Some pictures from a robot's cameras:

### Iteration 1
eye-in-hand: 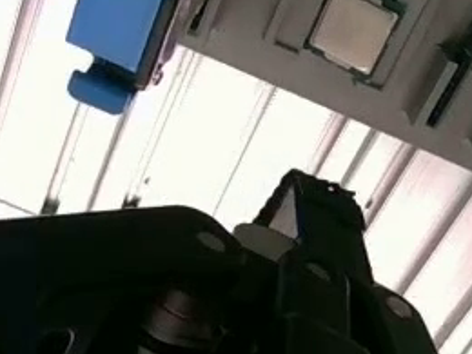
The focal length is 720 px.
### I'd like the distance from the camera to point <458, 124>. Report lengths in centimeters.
Close to 35.7 cm.

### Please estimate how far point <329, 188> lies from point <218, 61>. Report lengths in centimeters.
Just about 20.0 cm.

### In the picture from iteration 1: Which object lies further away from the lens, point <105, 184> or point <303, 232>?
Point <105, 184>, it's more distant.

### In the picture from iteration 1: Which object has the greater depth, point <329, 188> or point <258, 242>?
It would be point <329, 188>.


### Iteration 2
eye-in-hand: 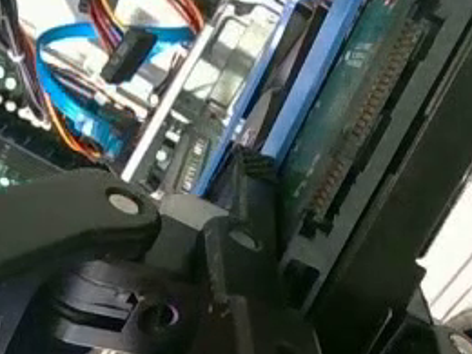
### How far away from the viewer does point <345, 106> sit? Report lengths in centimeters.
Depth: 13.2 cm.

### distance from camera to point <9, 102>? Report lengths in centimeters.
About 47.2 cm.

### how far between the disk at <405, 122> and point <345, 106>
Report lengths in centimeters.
My estimate is 1.6 cm.

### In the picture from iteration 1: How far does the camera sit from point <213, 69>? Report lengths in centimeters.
36.8 cm, roughly.

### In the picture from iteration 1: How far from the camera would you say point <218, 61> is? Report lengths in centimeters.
It's about 35.7 cm away.

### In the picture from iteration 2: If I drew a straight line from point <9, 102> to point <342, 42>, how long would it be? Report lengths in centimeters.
About 35.5 cm, straight-line.

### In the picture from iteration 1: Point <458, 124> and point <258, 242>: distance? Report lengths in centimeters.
I get 25.1 cm.

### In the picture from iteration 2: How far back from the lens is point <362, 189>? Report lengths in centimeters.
Point <362, 189> sits about 12.0 cm away.

